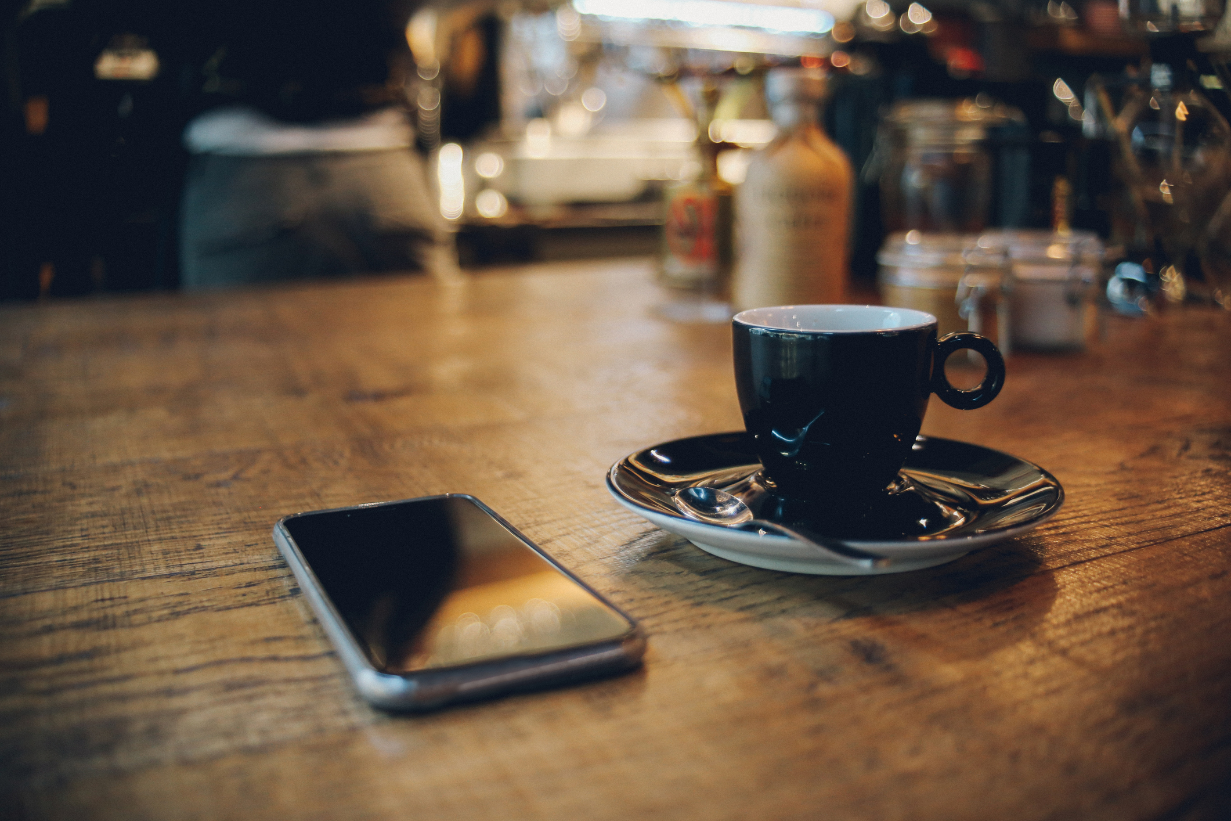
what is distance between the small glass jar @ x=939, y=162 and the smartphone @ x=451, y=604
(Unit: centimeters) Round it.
66
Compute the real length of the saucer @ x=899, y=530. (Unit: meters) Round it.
0.14
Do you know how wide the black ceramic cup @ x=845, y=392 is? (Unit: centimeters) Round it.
6
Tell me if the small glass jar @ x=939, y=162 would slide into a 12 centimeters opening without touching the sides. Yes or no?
yes
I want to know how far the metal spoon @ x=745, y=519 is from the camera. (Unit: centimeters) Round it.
40
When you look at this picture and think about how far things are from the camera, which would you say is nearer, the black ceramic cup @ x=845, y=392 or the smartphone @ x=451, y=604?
smartphone
